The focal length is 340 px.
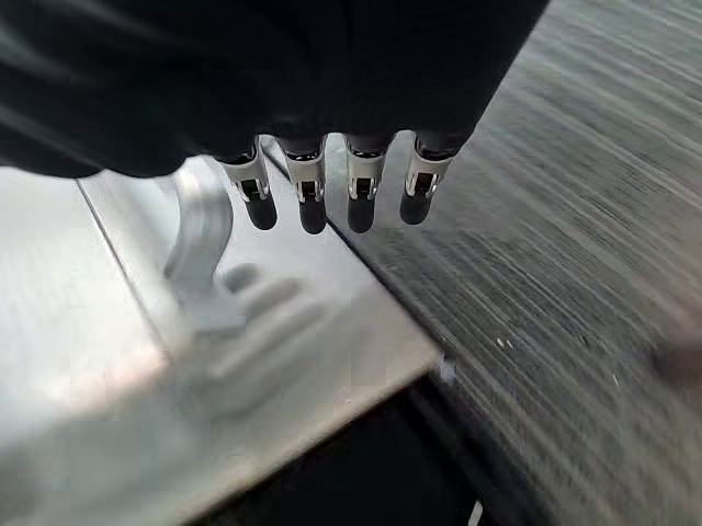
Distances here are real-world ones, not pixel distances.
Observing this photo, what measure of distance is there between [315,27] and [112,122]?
3.7cm

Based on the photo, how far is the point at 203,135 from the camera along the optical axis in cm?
6.5

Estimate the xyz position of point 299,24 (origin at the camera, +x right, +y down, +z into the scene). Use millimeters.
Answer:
(-4, -35, 48)

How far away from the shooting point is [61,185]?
0.287 m

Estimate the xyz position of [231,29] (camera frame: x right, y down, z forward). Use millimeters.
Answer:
(-14, -34, 47)

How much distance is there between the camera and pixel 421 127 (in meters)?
0.077

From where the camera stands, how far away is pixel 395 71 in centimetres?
5.9

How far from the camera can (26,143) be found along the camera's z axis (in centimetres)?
6.1

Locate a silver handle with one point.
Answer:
(203, 246)

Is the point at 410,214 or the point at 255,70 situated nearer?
the point at 255,70

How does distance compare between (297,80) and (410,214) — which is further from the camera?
(410,214)

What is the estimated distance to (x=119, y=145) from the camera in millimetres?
63

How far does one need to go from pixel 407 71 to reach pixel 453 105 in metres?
0.016

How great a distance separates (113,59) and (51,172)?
0.115 ft

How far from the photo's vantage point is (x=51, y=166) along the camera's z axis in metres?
0.067

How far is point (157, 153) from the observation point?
2.64 inches
